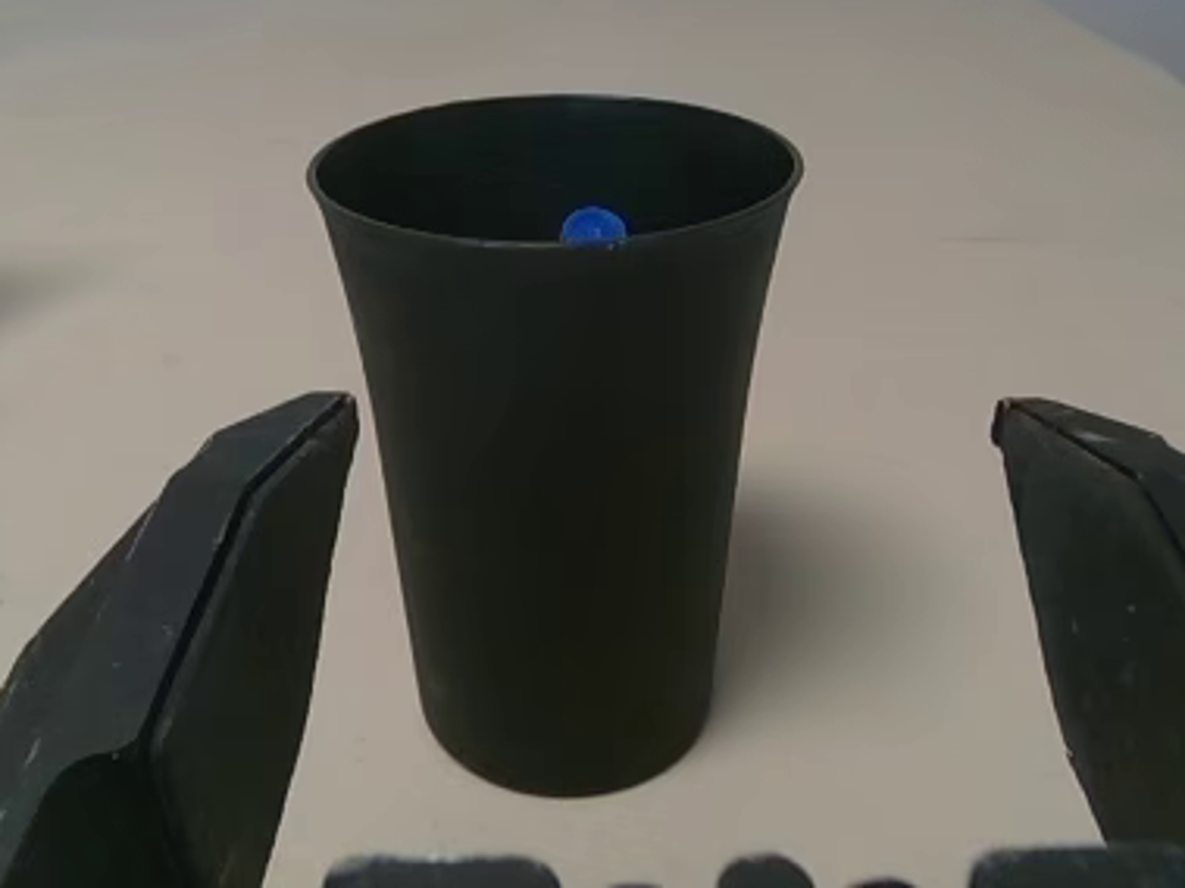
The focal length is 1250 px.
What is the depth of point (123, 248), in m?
0.497
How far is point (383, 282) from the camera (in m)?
0.188
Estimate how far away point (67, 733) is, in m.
0.076
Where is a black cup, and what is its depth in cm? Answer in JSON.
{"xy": [558, 386], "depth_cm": 18.7}
